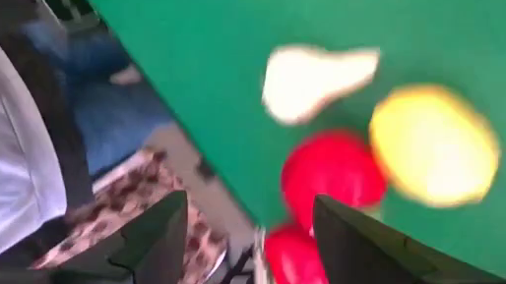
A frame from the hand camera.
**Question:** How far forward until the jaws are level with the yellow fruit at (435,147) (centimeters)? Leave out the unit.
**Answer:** 6

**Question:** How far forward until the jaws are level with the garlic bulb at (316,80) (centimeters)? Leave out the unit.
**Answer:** 10

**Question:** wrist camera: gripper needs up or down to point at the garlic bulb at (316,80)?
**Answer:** up

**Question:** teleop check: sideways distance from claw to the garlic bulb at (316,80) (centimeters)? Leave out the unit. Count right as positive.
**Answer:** +5

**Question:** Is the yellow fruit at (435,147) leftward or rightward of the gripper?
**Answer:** right

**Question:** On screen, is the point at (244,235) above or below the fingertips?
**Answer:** below

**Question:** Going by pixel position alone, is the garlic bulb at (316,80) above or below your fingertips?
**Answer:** above

